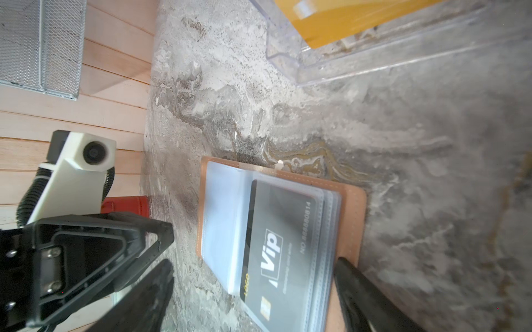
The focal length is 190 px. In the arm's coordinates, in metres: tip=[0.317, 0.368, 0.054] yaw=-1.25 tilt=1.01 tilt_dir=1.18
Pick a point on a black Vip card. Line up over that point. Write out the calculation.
Black Vip card: at (276, 252)
Going straight down, the gripper lands at: (285, 256)
Offset right in the image ≈ -0.007 m
Offset up in the image ≈ 0.000 m
Image right, in the arm's axes = (cos(yaw), sin(yaw)) = (cos(-1.25), sin(-1.25)) = (0.315, -0.949)
Image up, in the arm's axes = (-sin(yaw), cos(yaw)) = (0.949, 0.315)
Move = offset right × image right + offset up × image up = -0.007 × (0.315, -0.949) + 0.000 × (0.949, 0.315) = (-0.002, 0.007) m
New position = tip + move = (0.317, 0.368) + (-0.002, 0.007) = (0.315, 0.375) m
Distance to move = √((-0.002)² + 0.007²) = 0.007 m
Lined up to begin with (within 0.02 m)? 0.007 < 0.02, so yes
